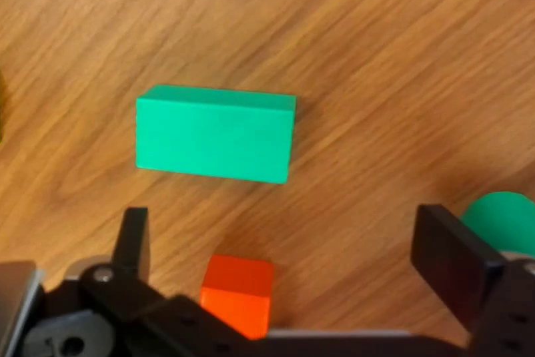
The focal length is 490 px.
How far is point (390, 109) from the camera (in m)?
0.208
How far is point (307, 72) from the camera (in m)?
0.210
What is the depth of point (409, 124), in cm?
20.9
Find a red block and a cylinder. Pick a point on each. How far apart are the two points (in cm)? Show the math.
Red block: at (238, 293), depth ≈ 21.2 cm
Cylinder: at (528, 230), depth ≈ 17.6 cm
Offset across the image ≈ 10.6 cm
Depth offset = 21.2 - 17.6 = 3.6 cm
Total distance = √(offset across the image² + depth offset²) = √(10.6² + 3.6²) = 11.2 cm
